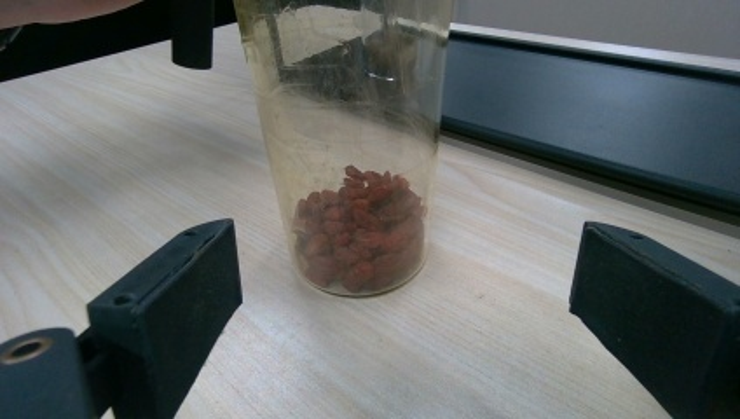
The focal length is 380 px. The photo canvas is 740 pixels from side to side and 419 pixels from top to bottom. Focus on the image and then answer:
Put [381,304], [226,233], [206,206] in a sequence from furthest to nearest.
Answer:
[206,206], [381,304], [226,233]

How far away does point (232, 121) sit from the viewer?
296 mm

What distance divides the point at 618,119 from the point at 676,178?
0.083m

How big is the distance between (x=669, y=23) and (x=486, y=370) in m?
1.653

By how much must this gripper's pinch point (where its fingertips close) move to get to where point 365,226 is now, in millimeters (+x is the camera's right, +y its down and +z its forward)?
(-10, -1, 25)

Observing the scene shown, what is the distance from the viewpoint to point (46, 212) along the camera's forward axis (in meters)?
0.213

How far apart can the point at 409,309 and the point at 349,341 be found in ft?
0.090

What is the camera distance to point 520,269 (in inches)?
6.64

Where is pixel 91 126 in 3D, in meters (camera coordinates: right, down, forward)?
(-0.220, -0.066, 0.298)

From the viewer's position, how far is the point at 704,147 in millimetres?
229

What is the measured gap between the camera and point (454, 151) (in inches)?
9.89

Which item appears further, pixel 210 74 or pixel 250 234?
pixel 210 74

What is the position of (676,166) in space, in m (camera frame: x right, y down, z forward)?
(0.174, -0.024, 0.214)

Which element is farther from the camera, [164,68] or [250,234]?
[164,68]

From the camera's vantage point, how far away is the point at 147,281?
64 millimetres

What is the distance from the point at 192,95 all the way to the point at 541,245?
314 mm

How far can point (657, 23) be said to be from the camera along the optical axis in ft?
4.253

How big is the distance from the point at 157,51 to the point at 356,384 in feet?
1.561

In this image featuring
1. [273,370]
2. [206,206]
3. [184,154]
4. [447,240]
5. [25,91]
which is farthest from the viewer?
[25,91]

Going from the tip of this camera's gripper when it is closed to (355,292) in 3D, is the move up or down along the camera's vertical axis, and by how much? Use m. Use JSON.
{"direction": "down", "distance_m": 0.028}

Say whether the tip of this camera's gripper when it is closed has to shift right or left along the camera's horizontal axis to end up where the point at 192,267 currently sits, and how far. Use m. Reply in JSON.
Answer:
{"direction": "left", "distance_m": 0.042}

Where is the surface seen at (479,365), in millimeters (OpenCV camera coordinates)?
(39, 55, 134)

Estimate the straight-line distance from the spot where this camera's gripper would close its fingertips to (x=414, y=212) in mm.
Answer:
32

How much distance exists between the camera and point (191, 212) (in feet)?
0.686

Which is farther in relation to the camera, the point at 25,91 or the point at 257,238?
the point at 25,91

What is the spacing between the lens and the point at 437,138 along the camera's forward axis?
13.7cm
